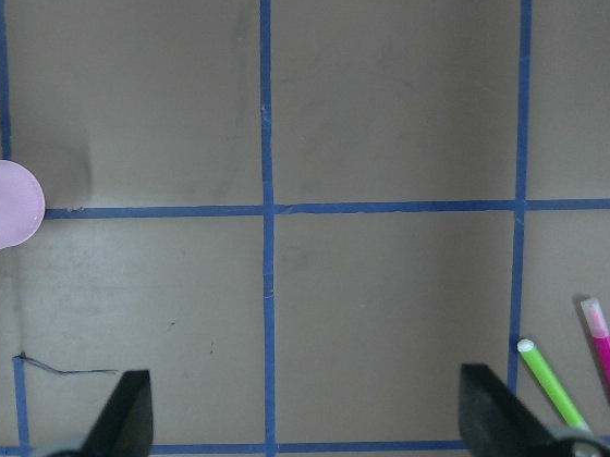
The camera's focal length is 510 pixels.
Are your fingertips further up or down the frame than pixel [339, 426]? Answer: Up.
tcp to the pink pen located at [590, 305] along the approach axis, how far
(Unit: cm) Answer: 31.7 centimetres.
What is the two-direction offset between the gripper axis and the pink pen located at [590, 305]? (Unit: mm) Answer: 300 millimetres to the right, 82 millimetres down.
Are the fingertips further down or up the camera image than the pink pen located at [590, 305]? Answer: Down.
